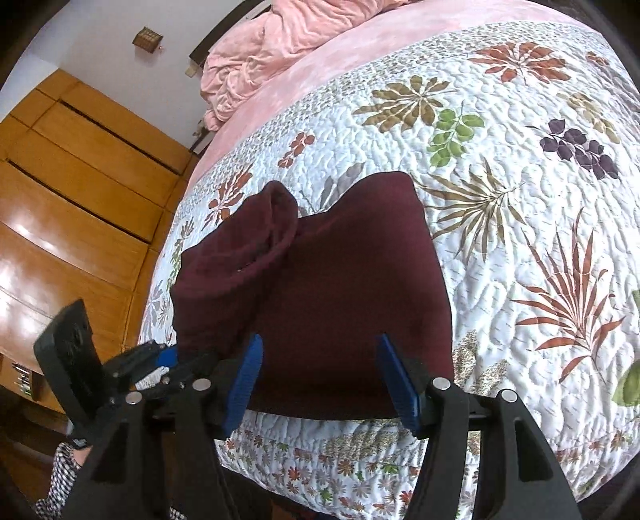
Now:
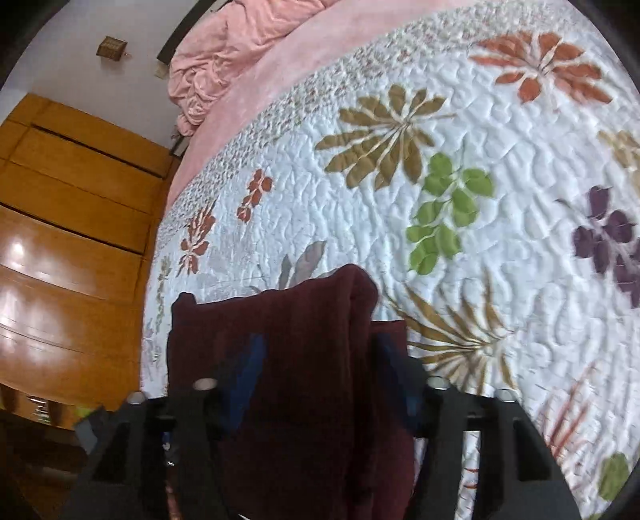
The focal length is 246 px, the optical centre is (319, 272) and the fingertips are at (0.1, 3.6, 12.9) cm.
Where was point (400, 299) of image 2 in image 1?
[426, 181]
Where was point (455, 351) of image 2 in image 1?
[474, 207]
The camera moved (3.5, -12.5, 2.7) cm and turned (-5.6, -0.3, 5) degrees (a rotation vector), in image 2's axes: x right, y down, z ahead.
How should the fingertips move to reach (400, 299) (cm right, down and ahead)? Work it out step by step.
Same point in image 1: (426, 181)
Lens distortion: too large to triangulate
Estimated depth ≈ 15.7 cm
Right of the camera ≈ 5.4 cm
Down from the camera ≈ 1.8 cm
Offset = (right, down, depth) − fingertips = (5.4, 1.8, 15.7) − (0.1, 3.6, 12.9) = (5.3, -1.8, 2.8) cm
Between the fingers? no
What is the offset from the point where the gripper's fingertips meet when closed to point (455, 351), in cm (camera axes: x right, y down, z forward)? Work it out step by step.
Same point in image 1: (474, 207)
Lens distortion: too large to triangulate
Estimated depth ≈ 12.5 cm
Right of the camera ≈ 8.1 cm
Down from the camera ≈ 4.7 cm
Offset = (right, down, depth) − fingertips = (8.1, 4.7, 12.5) − (0.1, 3.6, 12.9) = (8.0, 1.1, -0.4) cm
Between the fingers? no
